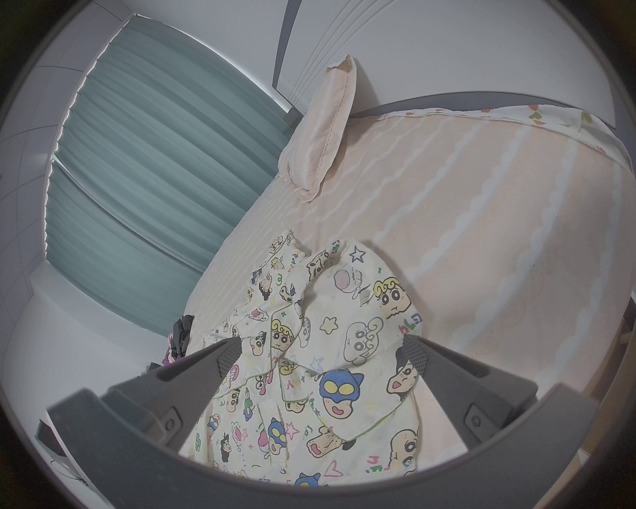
**Question:** How far back from the lens is the surface at 323,165? Answer in a sentence.
**Answer:** The camera is 44.0 cm from the surface at 323,165.

**Question:** Range to the surface at 411,345? Answer in a sentence.
**Answer:** It's about 7.5 cm away.

**Question:** What's the camera's distance to the surface at 299,408? Tell me briefly.
**Answer:** Around 15.7 cm.

**Question:** Which object has the greater depth, the surface at 385,353 or the surface at 307,318? Answer in a sentence.
**Answer:** The surface at 307,318 is further.

